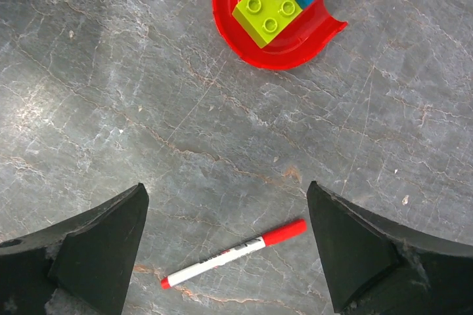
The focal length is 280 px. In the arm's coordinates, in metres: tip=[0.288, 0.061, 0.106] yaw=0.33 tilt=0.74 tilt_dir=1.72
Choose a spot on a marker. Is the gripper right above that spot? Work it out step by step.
Marker: pixel (236, 253)
Spot straight below the gripper: (210, 159)
Gap right in the image ~ 0.021 m
Gap up in the image ~ -0.086 m
Image right, in the arm's axes = (cos(yaw), sin(yaw)) = (cos(0.33), sin(0.33)) = (0.946, 0.324)
Image up, in the arm's axes = (-sin(yaw), cos(yaw)) = (-0.324, 0.946)
Move = gap right * image right + gap up * image up = 0.021 * (0.946, 0.324) + (-0.086) * (-0.324, 0.946) = (0.048, -0.075) m
New position = tip + move = (0.288, 0.061) + (0.048, -0.075) = (0.336, -0.014) m
Length of the move = sqrt(0.048**2 + (-0.075)**2) = 0.089 m
Lined up (within 0.02 m)? 0.089 >= 0.02, so no
